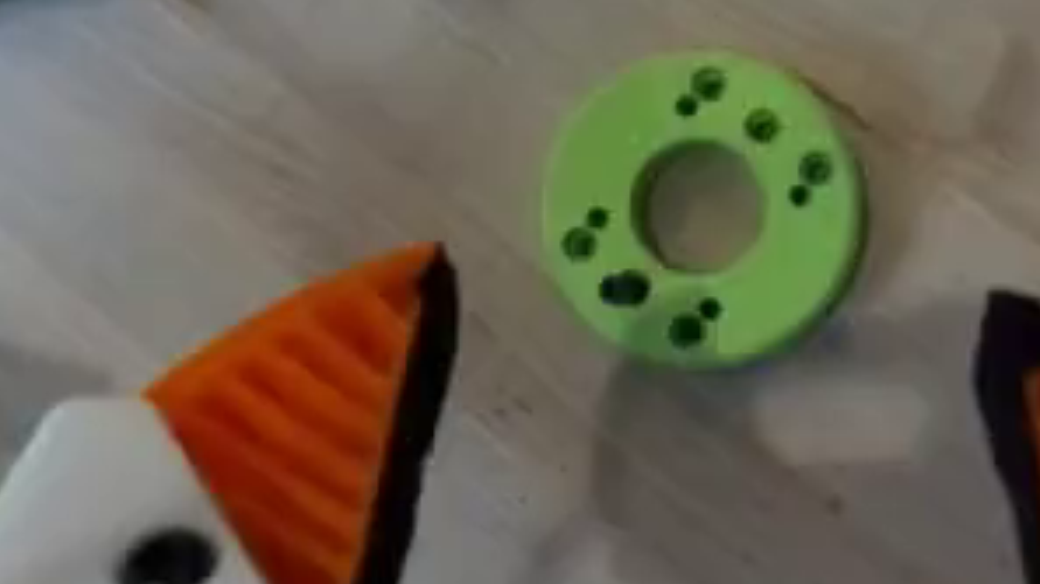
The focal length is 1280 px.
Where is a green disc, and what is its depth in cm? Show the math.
Location: (681, 319)
Opposite edges: (544, 209), (863, 209)
Size in pixels = 863 - 544 = 319 px
True size ≈ 8.7 cm
Distance = focal length × true size / size in pixels = 1280 × 8.7 / 319 = 34.9 cm
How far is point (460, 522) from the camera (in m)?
0.37
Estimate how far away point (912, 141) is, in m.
0.36
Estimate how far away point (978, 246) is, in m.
0.36
